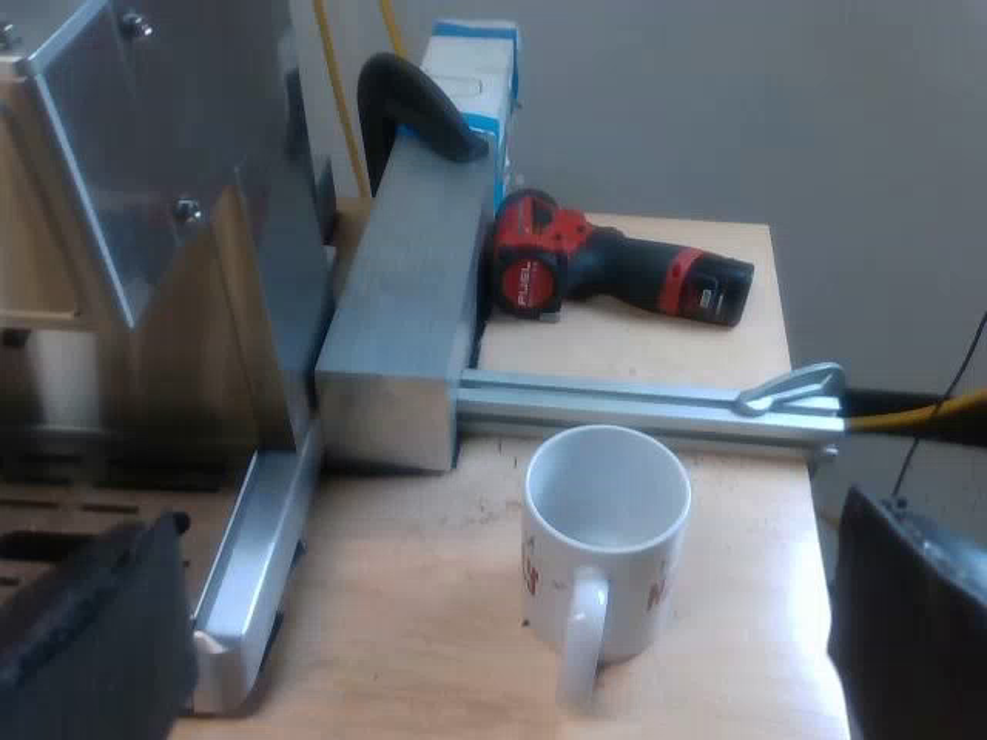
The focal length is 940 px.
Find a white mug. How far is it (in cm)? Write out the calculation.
Pixel: (605, 517)
Opposite edges: (606, 426), (606, 662)
Span in the image = 662 - 426 = 236 px
Physical span: about 12.1 cm
Distance = focal length * physical span / span in the image = 940 * 12.1 / 236 = 48.2 cm
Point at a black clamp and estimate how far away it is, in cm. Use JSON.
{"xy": [417, 108], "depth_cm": 72.2}
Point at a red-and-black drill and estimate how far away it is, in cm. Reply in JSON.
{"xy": [617, 270], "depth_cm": 67.9}
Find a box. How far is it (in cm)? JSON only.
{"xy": [471, 62], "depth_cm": 83.0}
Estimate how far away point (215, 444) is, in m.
0.522
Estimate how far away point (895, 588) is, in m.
0.096
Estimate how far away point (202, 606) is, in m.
0.447
